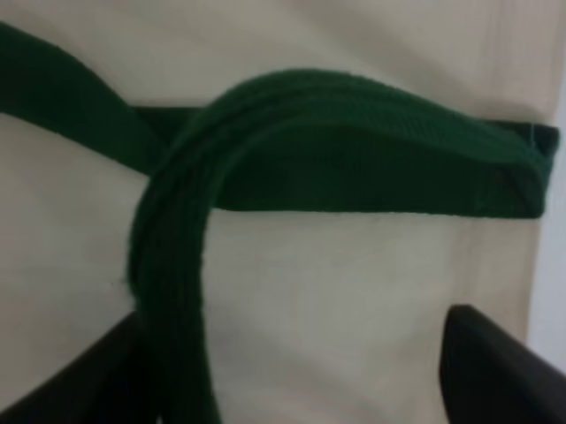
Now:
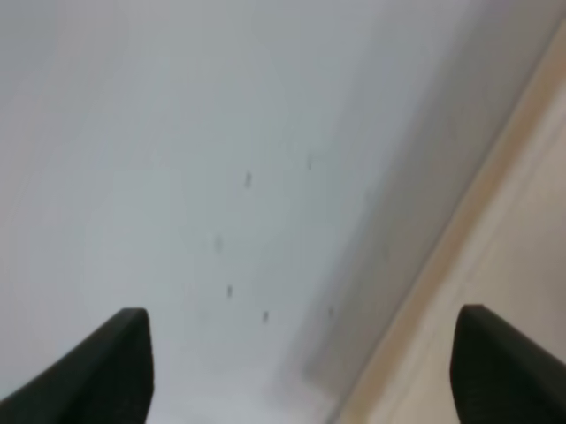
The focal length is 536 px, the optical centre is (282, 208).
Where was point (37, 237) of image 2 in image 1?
out of view
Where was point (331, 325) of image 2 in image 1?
out of view
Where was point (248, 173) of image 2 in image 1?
out of view
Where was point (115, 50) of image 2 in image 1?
out of view
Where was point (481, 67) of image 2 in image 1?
out of view
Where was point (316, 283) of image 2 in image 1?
out of view
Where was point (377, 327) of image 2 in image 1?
out of view
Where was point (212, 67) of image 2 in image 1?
out of view
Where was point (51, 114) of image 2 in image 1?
out of view
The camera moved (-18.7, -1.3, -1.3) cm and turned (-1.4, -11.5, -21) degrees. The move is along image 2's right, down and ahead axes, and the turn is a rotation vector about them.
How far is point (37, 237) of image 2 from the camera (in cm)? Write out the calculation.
Match in image 1: out of view, so can't triangulate
Estimated depth ≈ 26.5 cm
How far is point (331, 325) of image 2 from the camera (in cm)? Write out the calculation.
Match in image 1: out of view, so can't triangulate
Estimated depth ≈ 28.5 cm
